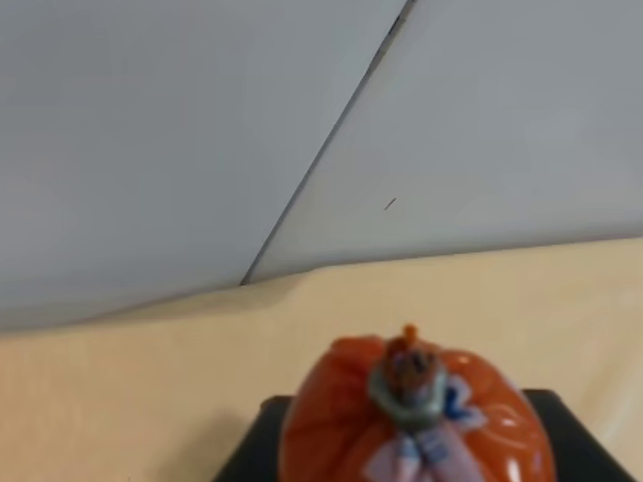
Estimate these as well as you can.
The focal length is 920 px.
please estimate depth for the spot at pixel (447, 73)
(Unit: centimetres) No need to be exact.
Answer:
50 cm
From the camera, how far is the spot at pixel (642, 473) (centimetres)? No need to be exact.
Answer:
60 cm
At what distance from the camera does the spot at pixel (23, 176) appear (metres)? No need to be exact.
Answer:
0.43 m
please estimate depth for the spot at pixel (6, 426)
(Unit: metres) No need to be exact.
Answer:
0.45 m
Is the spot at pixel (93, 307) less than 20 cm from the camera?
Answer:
nope
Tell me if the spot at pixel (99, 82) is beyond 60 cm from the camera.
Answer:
nope
